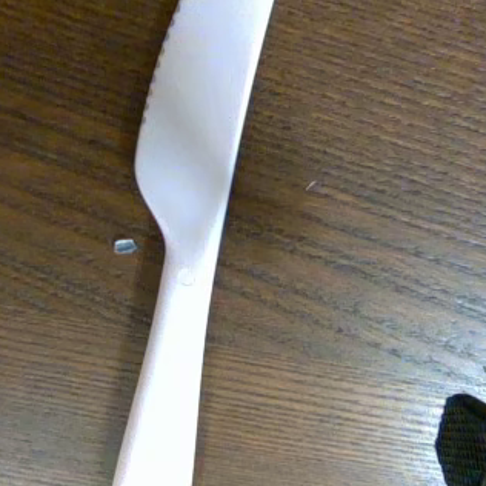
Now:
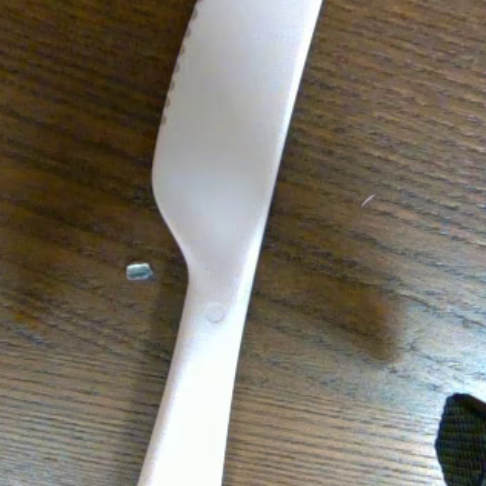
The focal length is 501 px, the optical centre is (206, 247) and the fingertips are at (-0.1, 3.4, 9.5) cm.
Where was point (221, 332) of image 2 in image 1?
[193, 298]
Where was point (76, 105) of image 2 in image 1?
[72, 108]
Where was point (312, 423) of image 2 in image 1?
[274, 378]
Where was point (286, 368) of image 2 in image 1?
[250, 328]
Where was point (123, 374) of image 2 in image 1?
[112, 336]
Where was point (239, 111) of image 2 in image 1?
[203, 115]
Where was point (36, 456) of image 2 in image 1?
[38, 411]
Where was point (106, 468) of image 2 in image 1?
[99, 421]
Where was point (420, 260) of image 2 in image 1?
[357, 235]
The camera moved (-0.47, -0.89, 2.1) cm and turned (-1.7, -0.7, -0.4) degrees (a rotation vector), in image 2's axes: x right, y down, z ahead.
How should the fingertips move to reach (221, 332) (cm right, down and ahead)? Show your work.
Match in image 1: (193, 298)
Lens distortion: small
With the camera's turn undone = (193, 298) rotated by (1.7, 0.7, 0.4) degrees = (199, 283)
Parallax in y = 283 - 332 = -49 px
Pixels from centre = 283 - 247 = 36 px
Depth = (focal length · move down - pixels from centre · move ahead) / parallax = (501 · (-0.89) - 36 · 2.1) / (-49) = (-445.89 - 75.6) / (-49) = -521.49 / (-49) = 10.6 cm
Right of the camera = (x - centre x) · depth / focal length = (221 - 206) · 10.6 / 501 = 0.3 cm
Down from the camera = (y - centre y) · depth / focal length = (332 - 247) · 10.6 / 501 = 1.8 cm
From the fingertips = (right, down, depth) - fingertips = (0.3, 1.8, 10.6) - (-0.1, 3.4, 9.5) = (0.4, -1.6, 1.1) cm
Between the fingers? no
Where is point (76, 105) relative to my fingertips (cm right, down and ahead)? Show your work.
Match in image 1: (72, 108)
Lens distortion: small
With the camera's turn undone = (72, 108) rotated by (1.7, 0.7, 0.4) degrees = (78, 91)
Parallax in y = 91 - 105 = -14 px
Pixels from centre = 91 - 247 = -156 px
Depth = (focal length · move down - pixels from centre · move ahead) / parallax = (501 · (-0.89) - (-156) · 2.1) / (-14) = (-445.89 - (-327.6)) / (-14) = -118.29 / (-14) = 8.4 cm
Right of the camera = (x - centre x) · depth / focal length = (76 - 206) · 8.4 / 501 = -2.2 cm
Down from the camera = (y - centre y) · depth / focal length = (105 - 247) · 8.4 / 501 = -2.4 cm
From the fingertips = (right, down, depth) - fingertips = (-2.2, -2.4, 8.4) - (-0.1, 3.4, 9.5) = (-2.1, -5.8, -1.1) cm
Between the fingers? no
